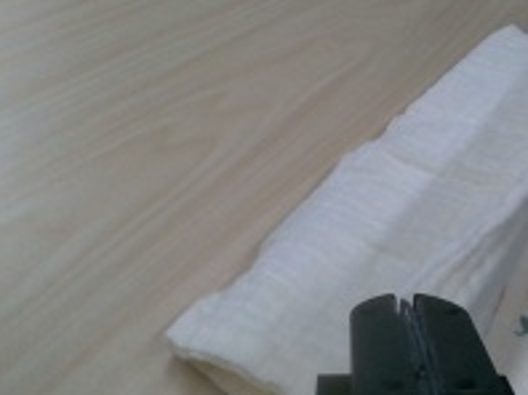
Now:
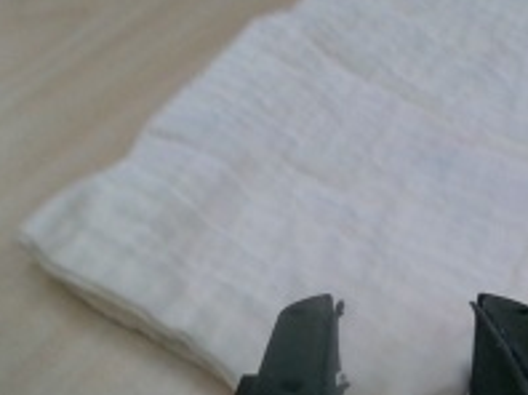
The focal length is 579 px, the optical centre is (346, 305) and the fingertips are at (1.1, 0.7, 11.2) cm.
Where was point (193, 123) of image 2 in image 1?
[303, 230]
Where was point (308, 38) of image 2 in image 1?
[395, 157]
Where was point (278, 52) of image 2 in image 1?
[370, 171]
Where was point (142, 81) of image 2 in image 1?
[259, 196]
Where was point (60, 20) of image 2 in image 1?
[194, 147]
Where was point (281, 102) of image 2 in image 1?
[372, 205]
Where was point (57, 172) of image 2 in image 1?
[196, 280]
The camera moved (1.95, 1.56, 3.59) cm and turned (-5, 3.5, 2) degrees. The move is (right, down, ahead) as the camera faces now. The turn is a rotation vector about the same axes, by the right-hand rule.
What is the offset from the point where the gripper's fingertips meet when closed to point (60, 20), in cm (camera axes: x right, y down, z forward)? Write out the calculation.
Same point in image 1: (194, 147)
Lens distortion: small
Corrected for the turn = (194, 147) rotated by (5, -3.5, -2) degrees = (144, 94)
Disparity in x = 144 - 60 = 84 px
Pixels from centre = 144 - 346 = -202 px
Depth = (focal length × move right - pixels from centre × move ahead) / disparity = (579 × 1.95 - (-202) × 3.59) / 84 = (1129.05 - (-725.18)) / 84 = 1854.23 / 84 = 22.1 cm
Right of the camera ≈ -11.1 cm
Down from the camera ≈ -11.0 cm
From the fingertips = (right, down, depth) - fingertips = (-11.1, -11.0, 22.1) - (1.1, 0.7, 11.2) = (-12.2, -11.7, 10.9) cm
Would closing now pinch that exact spot? no
